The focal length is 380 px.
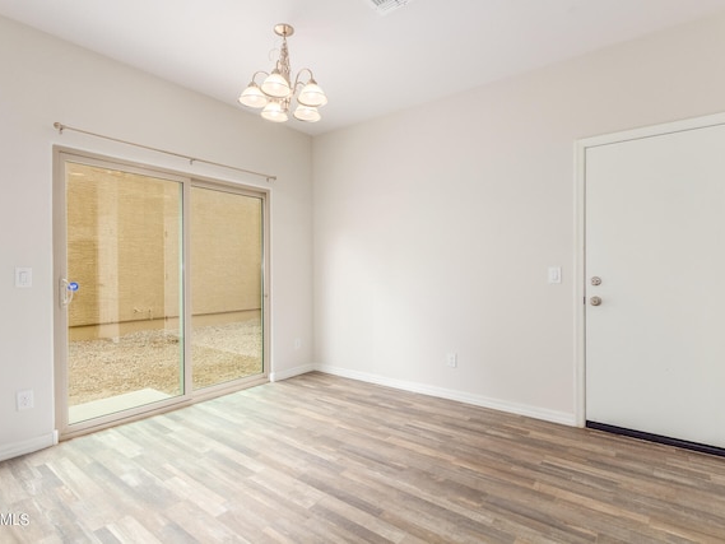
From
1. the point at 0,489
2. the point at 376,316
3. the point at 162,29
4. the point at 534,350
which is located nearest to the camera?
the point at 0,489

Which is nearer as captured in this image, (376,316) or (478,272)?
(478,272)

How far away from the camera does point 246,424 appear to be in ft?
10.1

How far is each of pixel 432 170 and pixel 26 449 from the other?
13.0ft

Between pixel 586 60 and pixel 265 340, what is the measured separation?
156 inches

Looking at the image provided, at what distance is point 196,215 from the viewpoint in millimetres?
3676

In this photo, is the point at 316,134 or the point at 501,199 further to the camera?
the point at 316,134

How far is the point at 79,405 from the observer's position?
2918 mm

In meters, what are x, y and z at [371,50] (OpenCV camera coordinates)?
(0.06, -1.71, 2.93)

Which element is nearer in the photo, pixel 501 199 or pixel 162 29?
pixel 162 29

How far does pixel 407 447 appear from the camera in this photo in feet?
8.92

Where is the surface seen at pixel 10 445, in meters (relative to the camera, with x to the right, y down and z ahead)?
(-2.37, 1.17, 2.47)

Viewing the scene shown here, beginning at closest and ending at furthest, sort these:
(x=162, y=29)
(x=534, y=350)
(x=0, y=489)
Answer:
(x=0, y=489)
(x=162, y=29)
(x=534, y=350)

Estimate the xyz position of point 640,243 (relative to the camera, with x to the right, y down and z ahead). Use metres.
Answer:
(2.05, -0.21, 2.89)

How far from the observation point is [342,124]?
4408 millimetres

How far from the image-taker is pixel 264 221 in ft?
14.1

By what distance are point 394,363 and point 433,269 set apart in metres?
1.12

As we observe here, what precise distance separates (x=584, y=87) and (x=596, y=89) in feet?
0.31

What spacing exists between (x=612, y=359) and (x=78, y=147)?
437cm

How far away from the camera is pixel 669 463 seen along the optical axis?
8.32ft

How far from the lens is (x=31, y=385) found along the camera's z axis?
2567 millimetres

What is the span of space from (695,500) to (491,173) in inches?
103

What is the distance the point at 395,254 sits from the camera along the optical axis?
411 cm
